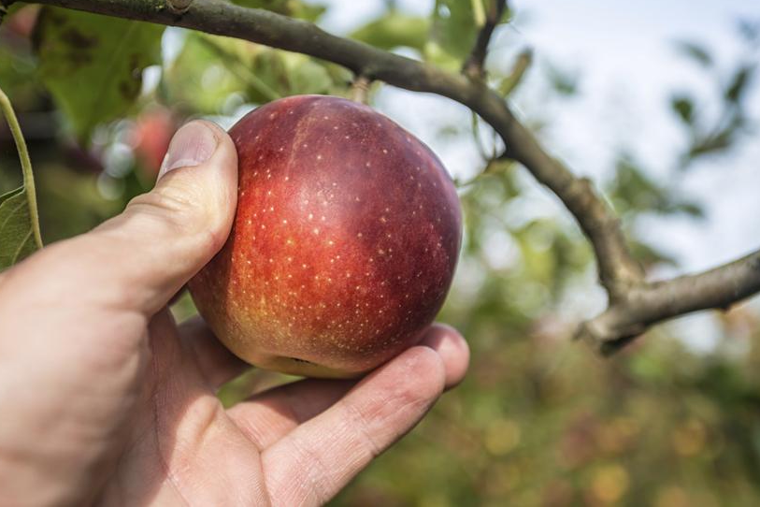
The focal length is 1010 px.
> depth of the leaf stem located at (20, 146)
24.6cm
> Give an estimate of the distance between the apple leaf located at (93, 64) and the apple located at (329, 241).
10.9cm
> Is the camera closer to the apple leaf located at (93, 64) than to the apple located at (329, 241)?
no
> how far is the leaf stem located at (20, 146) from the spot at pixel (18, 404) in real life
6.7cm
> Which of the two, the spot at pixel (122, 324) or the spot at pixel (210, 278), is further from the camera?
the spot at pixel (210, 278)
